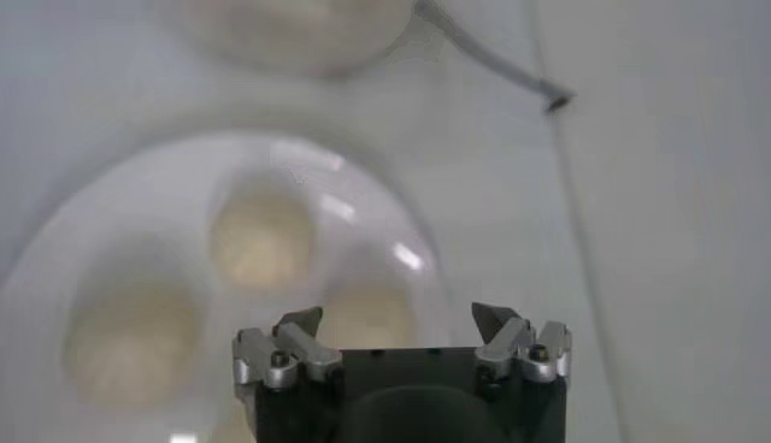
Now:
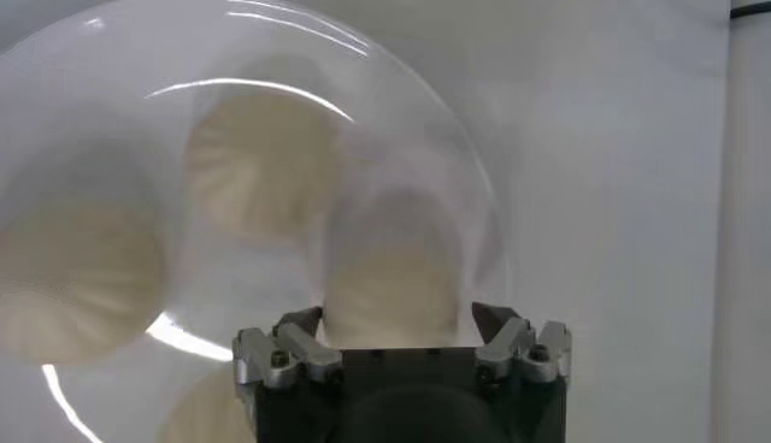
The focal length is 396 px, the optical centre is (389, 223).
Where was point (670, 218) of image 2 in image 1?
[536, 246]
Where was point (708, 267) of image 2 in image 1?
[568, 275]
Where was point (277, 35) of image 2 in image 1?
[258, 166]
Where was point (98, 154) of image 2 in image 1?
[137, 261]
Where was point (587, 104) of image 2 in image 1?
[466, 182]
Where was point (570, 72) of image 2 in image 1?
[451, 164]
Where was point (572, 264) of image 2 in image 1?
[481, 288]
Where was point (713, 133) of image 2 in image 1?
[547, 189]
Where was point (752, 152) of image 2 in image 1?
[573, 197]
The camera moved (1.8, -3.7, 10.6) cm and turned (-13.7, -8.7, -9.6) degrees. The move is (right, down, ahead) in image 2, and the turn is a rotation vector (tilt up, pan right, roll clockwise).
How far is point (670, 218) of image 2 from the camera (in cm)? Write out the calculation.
Match in image 1: (536, 246)
Lens distortion: small
Corrected for the turn = (536, 246) rotated by (13.7, 8.7, 9.6) degrees = (612, 181)
Shift in x = 612 − 670 = -58 px
Pixels from centre = 612 − 389 = 223 px
Depth = (focal length × move right − pixels from centre × move ahead) / shift = (396 × 1.8 − 223 × 10.6) / (-58) = (712.8 − 2363.8) / (-58) = -1651 / (-58) = 28.5 cm
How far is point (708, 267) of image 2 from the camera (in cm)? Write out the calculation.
Match in image 1: (568, 275)
Lens distortion: small
Corrected for the turn = (568, 275) rotated by (13.7, 8.7, 9.6) degrees = (639, 217)
Shift in x = 639 − 708 = -69 px
Pixels from centre = 639 − 389 = 250 px
Depth = (focal length × move right − pixels from centre × move ahead) / shift = (396 × 1.8 − 250 × 10.6) / (-69) = (712.8 − 2650) / (-69) = -1937.2 / (-69) = 28.1 cm
